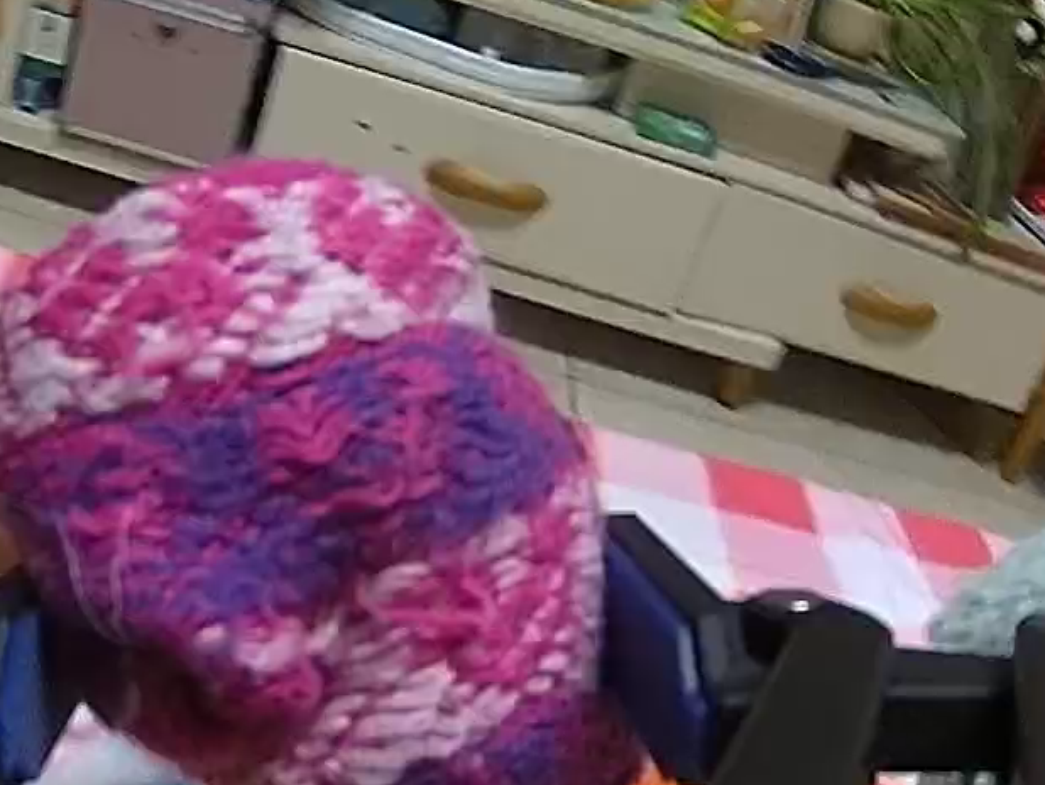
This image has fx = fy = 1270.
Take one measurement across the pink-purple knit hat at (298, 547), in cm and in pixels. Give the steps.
Physical span ~ 4.7 cm
Edges: (113, 642), (561, 414)
Span in the image = sqrt((561 - 113)**2 + (642 - 414)**2) = 503 px
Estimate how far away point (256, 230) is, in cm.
11.5
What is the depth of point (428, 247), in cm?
12.1
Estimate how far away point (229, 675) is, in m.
0.105
